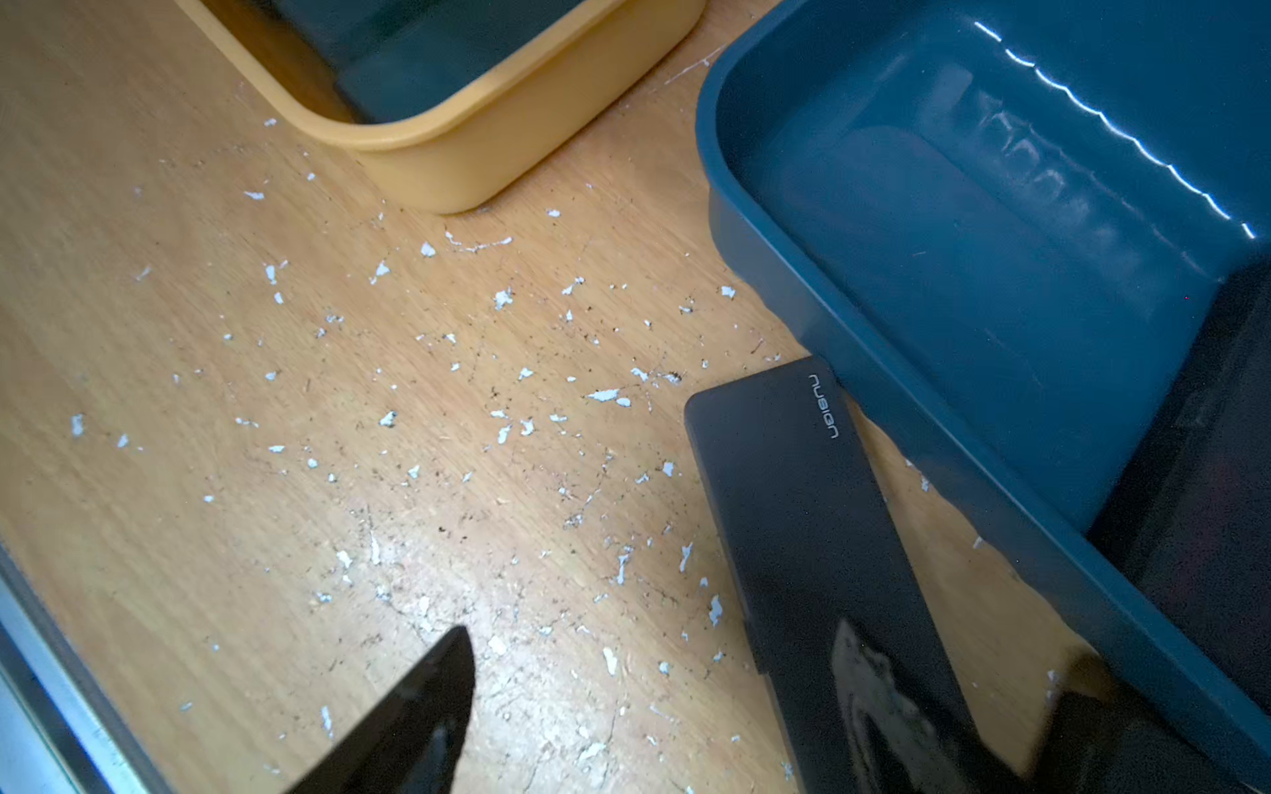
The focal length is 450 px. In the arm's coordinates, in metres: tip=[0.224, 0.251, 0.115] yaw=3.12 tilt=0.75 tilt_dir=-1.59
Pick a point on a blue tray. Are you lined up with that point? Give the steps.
Blue tray: pixel (990, 208)
Where the gripper would land, going straight down: (652, 588)
Gap right in the picture ≈ 0.181 m
Gap up in the picture ≈ 0.180 m
Picture right, in the arm's axes = (cos(yaw), sin(yaw)) = (cos(3.12), sin(3.12)) = (-1.000, 0.022)
Picture up, in the arm's axes = (-sin(yaw), cos(yaw)) = (-0.022, -1.000)
Move = gap right × picture right + gap up × picture up = 0.181 × (-1.000, 0.022) + 0.180 × (-0.022, -1.000) = (-0.185, -0.176) m
Target = tip + move = (0.224, 0.251) + (-0.185, -0.176) = (0.039, 0.075) m
Length of the move = √((-0.185)² + (-0.176)²) = 0.255 m
Lined up (within 0.02 m)? 0.255 ≥ 0.02, so no
